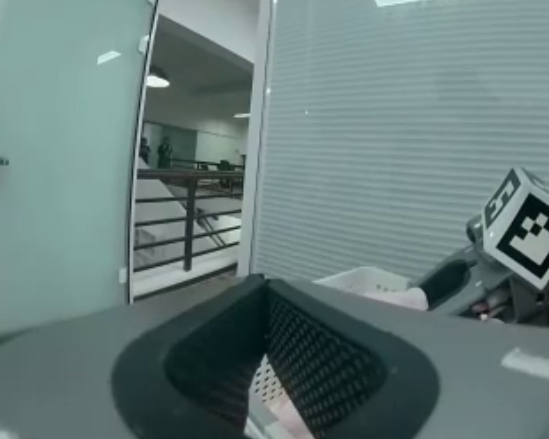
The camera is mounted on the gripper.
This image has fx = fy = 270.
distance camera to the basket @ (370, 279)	50.6 cm
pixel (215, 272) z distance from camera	260.1 cm
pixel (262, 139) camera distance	92.2 cm
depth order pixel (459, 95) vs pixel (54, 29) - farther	pixel (54, 29)
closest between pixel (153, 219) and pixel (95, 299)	pixel (95, 299)
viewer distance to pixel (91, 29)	102.7 cm
